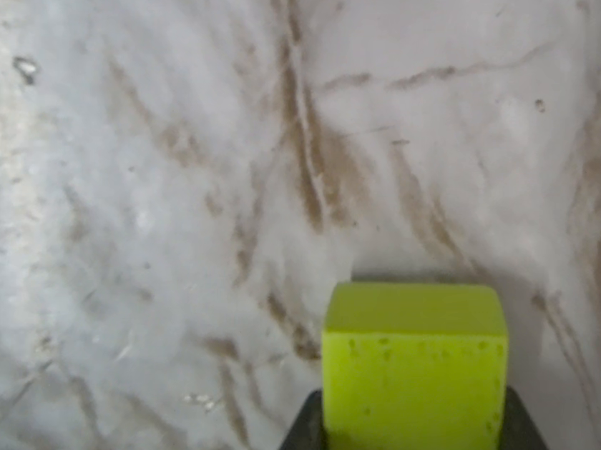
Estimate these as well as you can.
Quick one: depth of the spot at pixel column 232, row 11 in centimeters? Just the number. 8.3
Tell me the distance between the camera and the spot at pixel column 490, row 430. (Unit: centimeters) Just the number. 7.9
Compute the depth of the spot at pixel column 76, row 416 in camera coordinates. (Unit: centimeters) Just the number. 11.1
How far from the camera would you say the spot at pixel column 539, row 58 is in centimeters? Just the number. 7.9
